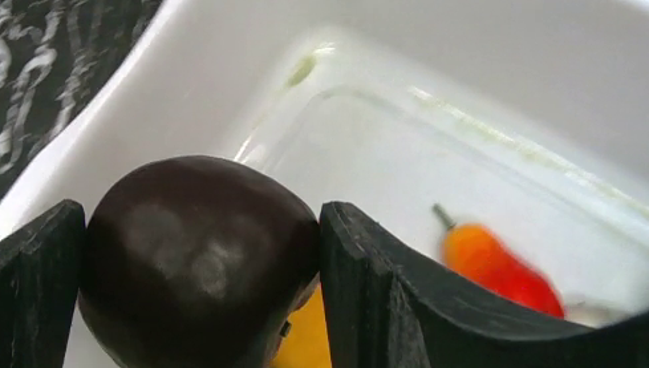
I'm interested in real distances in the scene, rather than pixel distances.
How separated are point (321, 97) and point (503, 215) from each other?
140mm

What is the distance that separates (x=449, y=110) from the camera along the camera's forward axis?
0.399 metres

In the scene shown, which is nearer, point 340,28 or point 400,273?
point 400,273

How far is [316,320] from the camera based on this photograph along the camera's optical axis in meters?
0.322

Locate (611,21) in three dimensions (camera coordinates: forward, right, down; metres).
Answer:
(0.271, 0.125, -0.072)

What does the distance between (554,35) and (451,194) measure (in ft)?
0.404

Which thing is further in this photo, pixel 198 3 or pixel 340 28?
pixel 340 28

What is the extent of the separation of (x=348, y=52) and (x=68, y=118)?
21.6cm

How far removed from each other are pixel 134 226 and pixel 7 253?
0.036 m

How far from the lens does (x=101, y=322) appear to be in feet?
0.443

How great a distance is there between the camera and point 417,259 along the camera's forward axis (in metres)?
0.107

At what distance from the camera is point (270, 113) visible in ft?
1.323

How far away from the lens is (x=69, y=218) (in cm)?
12.6

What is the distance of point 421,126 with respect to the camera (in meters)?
0.397

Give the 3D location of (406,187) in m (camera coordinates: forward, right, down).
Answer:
(0.388, 0.052, 0.002)

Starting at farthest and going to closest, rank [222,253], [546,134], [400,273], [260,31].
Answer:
[546,134], [260,31], [222,253], [400,273]

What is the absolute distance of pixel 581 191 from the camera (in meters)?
0.383

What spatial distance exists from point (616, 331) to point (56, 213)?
11.2cm

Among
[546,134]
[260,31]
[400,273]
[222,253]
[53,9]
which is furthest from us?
[53,9]

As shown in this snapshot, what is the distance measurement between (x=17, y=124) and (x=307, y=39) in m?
0.232

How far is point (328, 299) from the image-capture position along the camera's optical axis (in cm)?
14.5

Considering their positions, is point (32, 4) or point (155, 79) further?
point (32, 4)

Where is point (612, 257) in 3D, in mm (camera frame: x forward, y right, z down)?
(374, 169, 42)
